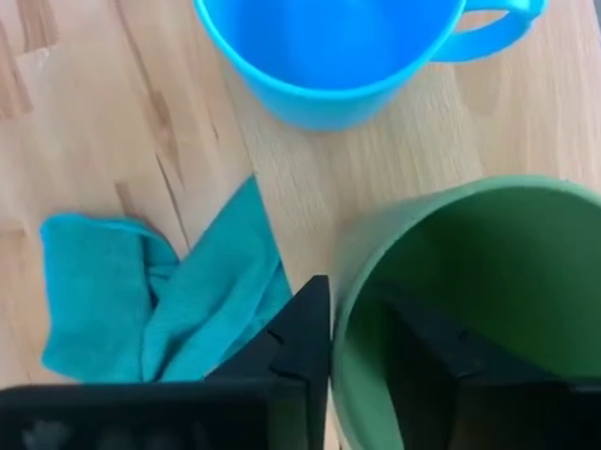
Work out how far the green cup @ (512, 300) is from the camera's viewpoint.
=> 14.8 cm
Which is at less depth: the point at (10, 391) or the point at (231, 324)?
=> the point at (10, 391)
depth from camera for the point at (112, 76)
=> 35.9 cm
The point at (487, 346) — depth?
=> 6.8 cm
